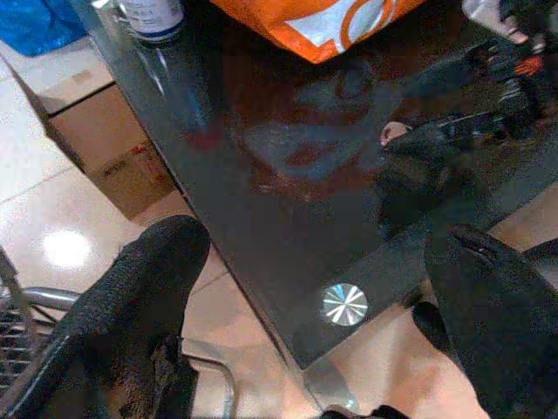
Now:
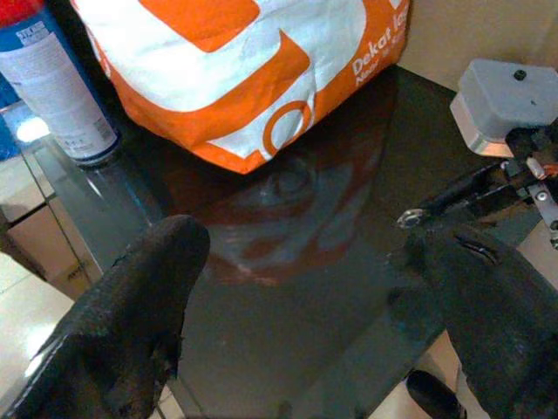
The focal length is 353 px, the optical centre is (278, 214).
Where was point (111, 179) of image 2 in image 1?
[172, 61]
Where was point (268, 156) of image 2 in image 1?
[341, 49]
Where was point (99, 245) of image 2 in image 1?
[165, 119]
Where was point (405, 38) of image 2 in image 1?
out of view
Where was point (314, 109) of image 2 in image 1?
[395, 3]
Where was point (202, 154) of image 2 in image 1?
[277, 36]
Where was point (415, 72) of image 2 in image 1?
out of view
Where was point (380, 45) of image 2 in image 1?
out of view
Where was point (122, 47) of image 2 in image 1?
out of view
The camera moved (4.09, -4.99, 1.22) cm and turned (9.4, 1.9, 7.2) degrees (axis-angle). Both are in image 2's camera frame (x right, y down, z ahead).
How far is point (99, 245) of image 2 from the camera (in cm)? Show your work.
Match in image 1: (165, 119)
Lens distortion: small
Without the rotation = (165, 119) rotated by (-9.4, -1.9, -7.2) degrees = (148, 193)
Shift in y = 193 - 245 = -52 px
Pixels from centre = 193 - 214 = -21 px
Depth = (focal length · move down - pixels from centre · move ahead) / shift = (353 · (-4.99) - (-21) · 1.22) / (-52) = (-1761.47 - (-25.62)) / (-52) = -1735.85 / (-52) = 33.4 cm
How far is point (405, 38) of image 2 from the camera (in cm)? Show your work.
Match in image 1: out of view, so can't triangulate
Depth by eye ≈ 39.8 cm
